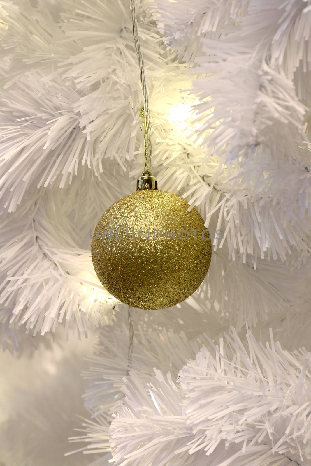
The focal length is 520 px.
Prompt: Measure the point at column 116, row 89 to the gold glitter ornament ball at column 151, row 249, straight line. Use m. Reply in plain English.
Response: Around 0.093 m.

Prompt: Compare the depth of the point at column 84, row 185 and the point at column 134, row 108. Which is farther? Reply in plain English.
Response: Looks like the point at column 84, row 185.

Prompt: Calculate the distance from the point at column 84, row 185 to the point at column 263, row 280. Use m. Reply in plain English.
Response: approx 0.130 m

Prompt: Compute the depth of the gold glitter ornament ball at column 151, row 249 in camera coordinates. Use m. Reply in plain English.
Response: Around 0.253 m.

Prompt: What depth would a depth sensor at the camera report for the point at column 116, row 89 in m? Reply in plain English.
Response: 0.281 m, roughly.

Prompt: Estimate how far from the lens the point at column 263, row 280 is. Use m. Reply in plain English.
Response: About 0.305 m.

